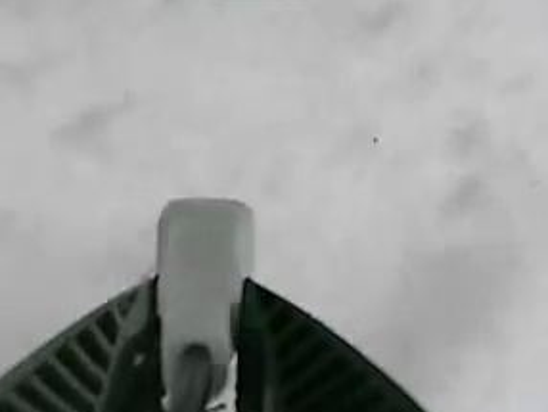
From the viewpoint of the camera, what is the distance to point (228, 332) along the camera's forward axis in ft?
0.41

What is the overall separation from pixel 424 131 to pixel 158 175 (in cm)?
8.3

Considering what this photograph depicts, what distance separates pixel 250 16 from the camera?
0.723 feet

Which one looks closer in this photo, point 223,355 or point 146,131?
point 223,355

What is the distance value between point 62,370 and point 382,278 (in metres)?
0.18

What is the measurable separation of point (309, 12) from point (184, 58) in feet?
0.12

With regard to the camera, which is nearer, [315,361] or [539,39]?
[315,361]

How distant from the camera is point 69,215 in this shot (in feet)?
0.74

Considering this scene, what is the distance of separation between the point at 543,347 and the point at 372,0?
15.2 centimetres

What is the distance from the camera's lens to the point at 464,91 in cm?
26.0

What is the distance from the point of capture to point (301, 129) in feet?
0.80

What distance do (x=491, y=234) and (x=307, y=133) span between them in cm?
8.1

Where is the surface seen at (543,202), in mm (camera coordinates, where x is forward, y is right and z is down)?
(292, 87, -2)

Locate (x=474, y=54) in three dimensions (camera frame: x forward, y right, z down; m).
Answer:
(0.255, 0.058, -0.044)

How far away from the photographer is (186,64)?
8.65 inches

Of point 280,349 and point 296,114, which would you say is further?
point 296,114

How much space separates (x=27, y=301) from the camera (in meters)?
0.23

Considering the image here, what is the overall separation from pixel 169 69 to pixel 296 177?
0.172ft

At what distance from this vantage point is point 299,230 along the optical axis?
259mm

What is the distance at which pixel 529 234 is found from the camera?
0.30m

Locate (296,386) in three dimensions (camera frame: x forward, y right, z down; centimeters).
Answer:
(11.1, 0.3, 2.2)
